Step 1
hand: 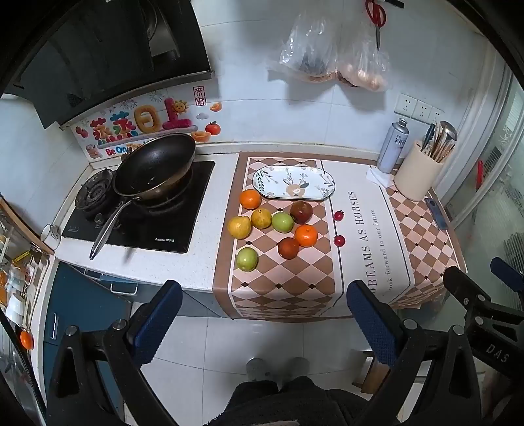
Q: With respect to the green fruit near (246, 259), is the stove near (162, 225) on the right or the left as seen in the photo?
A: left
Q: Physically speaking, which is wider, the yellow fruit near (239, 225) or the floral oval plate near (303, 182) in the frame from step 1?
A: floral oval plate
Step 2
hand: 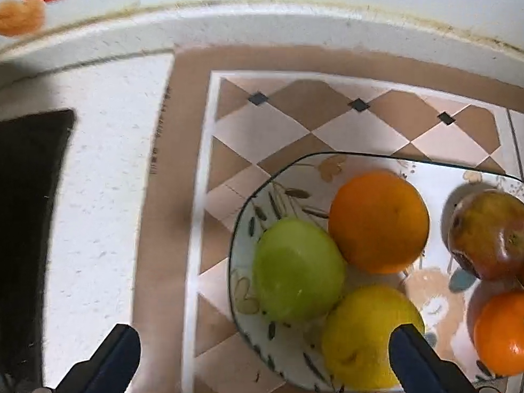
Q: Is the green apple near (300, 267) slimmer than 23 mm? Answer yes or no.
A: no
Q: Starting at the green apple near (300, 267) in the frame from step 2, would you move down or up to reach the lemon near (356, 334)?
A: down
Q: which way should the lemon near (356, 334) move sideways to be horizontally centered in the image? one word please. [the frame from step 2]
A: left
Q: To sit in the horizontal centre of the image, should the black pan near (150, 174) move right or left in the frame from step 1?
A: right
